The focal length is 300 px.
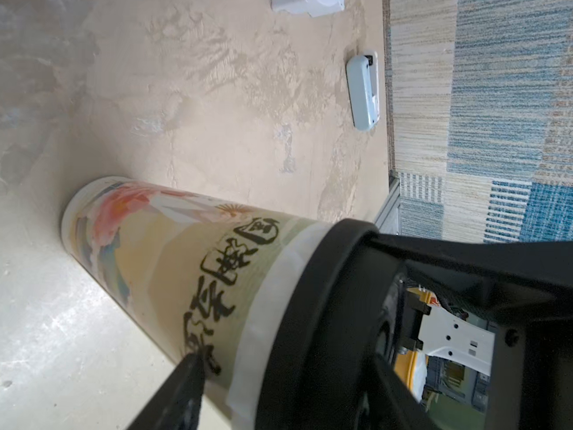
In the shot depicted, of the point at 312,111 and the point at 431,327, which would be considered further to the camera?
the point at 431,327

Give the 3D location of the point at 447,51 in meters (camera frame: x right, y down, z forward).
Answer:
(0.279, -0.268, 0.505)

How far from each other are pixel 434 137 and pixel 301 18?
422 mm

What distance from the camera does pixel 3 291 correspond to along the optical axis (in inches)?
6.39

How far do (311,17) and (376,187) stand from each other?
0.31 metres

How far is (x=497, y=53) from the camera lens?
0.47m

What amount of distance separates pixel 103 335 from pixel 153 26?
0.657 ft

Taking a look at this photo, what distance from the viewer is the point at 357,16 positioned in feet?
1.26

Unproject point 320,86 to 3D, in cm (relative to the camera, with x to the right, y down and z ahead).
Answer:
(4.0, -14.4, 34.7)

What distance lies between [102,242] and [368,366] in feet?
0.42

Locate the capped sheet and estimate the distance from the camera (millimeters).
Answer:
(262,306), 88 millimeters

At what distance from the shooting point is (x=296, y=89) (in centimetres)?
31.5

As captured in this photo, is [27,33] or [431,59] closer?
[27,33]

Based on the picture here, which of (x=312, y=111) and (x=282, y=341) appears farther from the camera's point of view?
(x=312, y=111)

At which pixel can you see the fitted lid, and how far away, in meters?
(291,312), 0.085 meters

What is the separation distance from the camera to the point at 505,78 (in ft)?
1.58

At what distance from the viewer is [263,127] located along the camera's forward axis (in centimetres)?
28.8

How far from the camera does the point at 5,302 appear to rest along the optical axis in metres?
0.16

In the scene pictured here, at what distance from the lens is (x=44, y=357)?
0.608 ft
